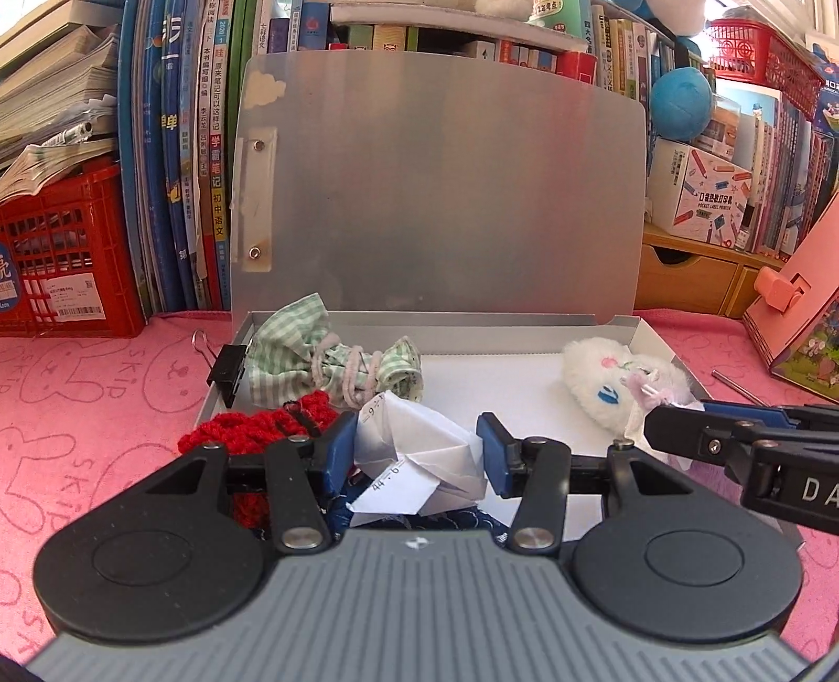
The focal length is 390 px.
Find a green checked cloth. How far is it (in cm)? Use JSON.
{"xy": [295, 356], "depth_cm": 20.3}
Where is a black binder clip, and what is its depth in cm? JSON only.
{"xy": [228, 365], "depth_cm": 19.3}
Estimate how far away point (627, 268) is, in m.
0.284
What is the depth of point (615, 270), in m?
0.284
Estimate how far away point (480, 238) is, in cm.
27.1
